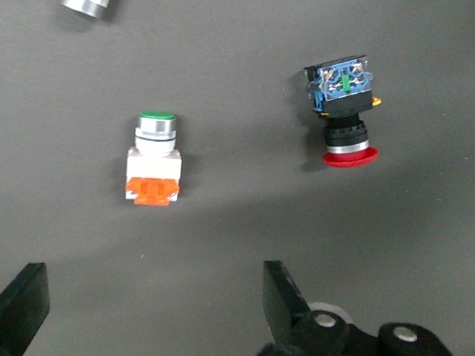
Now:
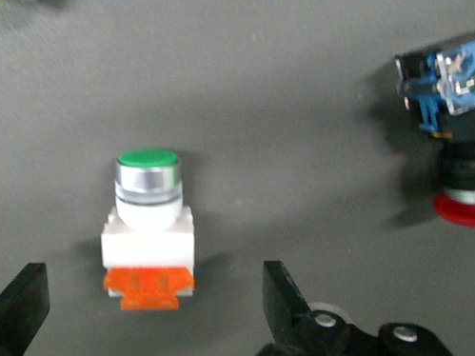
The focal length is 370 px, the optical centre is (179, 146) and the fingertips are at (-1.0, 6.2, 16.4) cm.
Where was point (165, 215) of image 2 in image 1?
[164, 148]
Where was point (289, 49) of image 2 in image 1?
[244, 57]
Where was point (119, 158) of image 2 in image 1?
[139, 113]
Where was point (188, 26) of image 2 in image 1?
[185, 39]
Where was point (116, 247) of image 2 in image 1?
[135, 165]
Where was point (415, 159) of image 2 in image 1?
[314, 129]
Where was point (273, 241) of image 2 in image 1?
[227, 175]
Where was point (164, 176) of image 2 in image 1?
[165, 124]
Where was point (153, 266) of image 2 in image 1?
[156, 178]
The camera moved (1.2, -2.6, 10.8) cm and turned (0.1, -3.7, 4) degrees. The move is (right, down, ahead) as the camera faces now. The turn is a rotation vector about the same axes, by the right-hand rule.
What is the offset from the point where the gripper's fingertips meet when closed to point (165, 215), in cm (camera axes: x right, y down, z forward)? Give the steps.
In image 1: (164, 148)
Lens distortion: small
With the camera's turn undone = (164, 148) rotated by (-0.1, 3.7, -4) degrees = (188, 149)
Disparity in y = 149 − 215 = -66 px
Pixels from centre = 149 − 146 = 3 px
Depth = (focal length × move down − pixels from centre × move ahead) / disparity = (370 × (-2.6) − 3 × 10.8) / (-66) = (-962 − 32.4) / (-66) = -994.4 / (-66) = 15.1 cm
Right of the camera = (x − centre x) × depth / focal length = (165 − 179) × 15.1 / 370 = -0.6 cm
Down from the camera = (y − centre y) × depth / focal length = (215 − 146) × 15.1 / 370 = 2.8 cm
From the fingertips = (right, down, depth) − fingertips = (-0.6, 2.8, 15.1) − (-1.0, 6.2, 16.4) = (0.4, -3.4, -1.3) cm
Between the fingers? no
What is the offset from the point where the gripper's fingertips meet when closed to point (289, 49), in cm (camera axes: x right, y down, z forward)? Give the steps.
In image 1: (244, 57)
Lens distortion: small
With the camera's turn undone = (244, 57) rotated by (-0.1, 3.7, -4) degrees = (262, 51)
Disparity in x = 262 − 289 = -27 px
Pixels from centre = 262 − 179 = 83 px
Depth = (focal length × move right − pixels from centre × move ahead) / disparity = (370 × 1.2 − 83 × 10.8) / (-27) = (444 − 896.4) / (-27) = -452.4 / (-27) = 16.8 cm
Right of the camera = (x − centre x) × depth / focal length = (289 − 179) × 16.8 / 370 = 5.0 cm
Down from the camera = (y − centre y) × depth / focal length = (49 − 146) × 16.8 / 370 = -4.4 cm
From the fingertips = (right, down, depth) − fingertips = (5.0, -4.4, 16.8) − (-1.0, 6.2, 16.4) = (6.0, -10.6, 0.4) cm
Between the fingers? no
